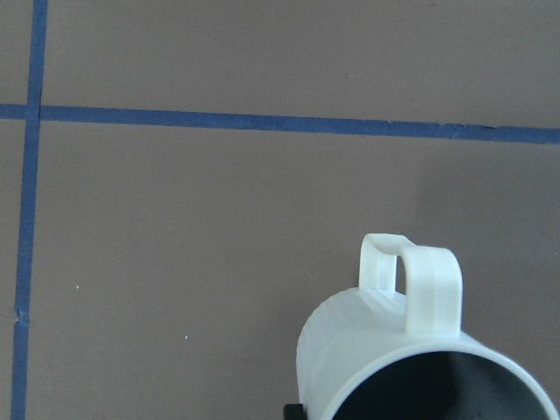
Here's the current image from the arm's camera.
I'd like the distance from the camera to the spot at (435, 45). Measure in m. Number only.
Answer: 0.262
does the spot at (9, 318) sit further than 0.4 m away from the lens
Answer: Nope.
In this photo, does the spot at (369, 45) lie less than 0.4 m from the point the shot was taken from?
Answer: Yep.
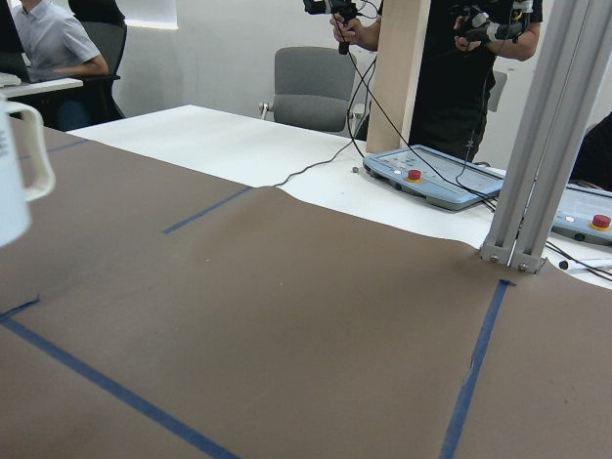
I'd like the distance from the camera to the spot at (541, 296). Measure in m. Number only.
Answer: 0.499
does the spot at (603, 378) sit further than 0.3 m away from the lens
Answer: Yep.
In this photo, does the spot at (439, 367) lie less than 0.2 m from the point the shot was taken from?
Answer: Nope.
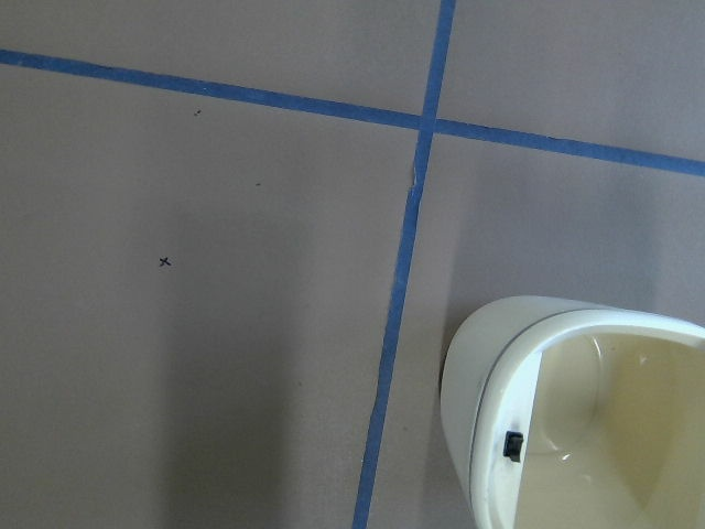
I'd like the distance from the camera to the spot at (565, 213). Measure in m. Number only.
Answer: 0.359
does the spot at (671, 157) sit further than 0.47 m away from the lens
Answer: Nope.
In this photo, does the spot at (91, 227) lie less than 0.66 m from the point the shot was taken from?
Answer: Yep.
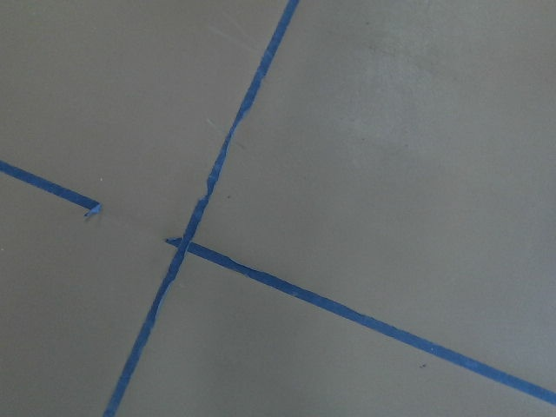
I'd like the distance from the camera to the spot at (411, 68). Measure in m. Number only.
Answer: 0.384
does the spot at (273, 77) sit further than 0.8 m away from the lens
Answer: Nope.
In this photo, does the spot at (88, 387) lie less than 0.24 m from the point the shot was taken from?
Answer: Nope.
